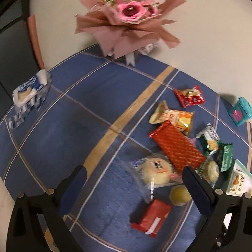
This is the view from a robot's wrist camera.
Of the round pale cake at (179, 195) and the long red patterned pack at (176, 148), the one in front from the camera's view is the round pale cake.
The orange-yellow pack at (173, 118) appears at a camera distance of 25.4 cm.
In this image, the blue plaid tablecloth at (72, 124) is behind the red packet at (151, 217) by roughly 11.1 cm.
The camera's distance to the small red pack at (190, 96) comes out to 30.5 cm.
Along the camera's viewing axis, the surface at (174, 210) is 18.1 cm out.
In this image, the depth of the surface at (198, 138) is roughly 26.3 cm.
